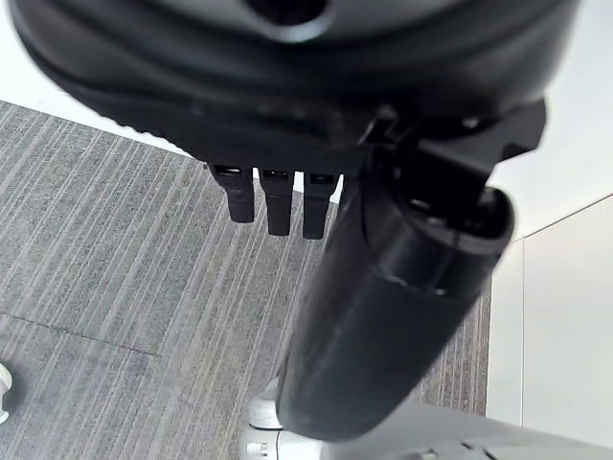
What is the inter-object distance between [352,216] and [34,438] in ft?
2.446

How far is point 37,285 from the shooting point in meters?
0.556

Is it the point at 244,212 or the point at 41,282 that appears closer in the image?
the point at 244,212

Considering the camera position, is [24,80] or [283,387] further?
[24,80]

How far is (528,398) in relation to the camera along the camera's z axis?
52.6 centimetres

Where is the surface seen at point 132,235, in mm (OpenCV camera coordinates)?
(-395, -13, 617)

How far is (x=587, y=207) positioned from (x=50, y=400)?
3.298 ft

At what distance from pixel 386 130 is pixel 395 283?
0.106ft

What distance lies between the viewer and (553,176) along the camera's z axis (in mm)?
481

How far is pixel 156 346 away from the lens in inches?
22.01

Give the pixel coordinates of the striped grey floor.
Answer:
[104,248]

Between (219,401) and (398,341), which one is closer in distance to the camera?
(398,341)

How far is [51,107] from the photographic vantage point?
653 mm

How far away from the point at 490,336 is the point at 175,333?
0.693 metres

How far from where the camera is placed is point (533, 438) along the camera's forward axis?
102 millimetres

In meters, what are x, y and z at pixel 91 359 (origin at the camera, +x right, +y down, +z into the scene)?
(-0.419, 0.218, 0.534)

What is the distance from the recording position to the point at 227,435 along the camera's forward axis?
21.31 inches

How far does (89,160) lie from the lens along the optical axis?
652 millimetres
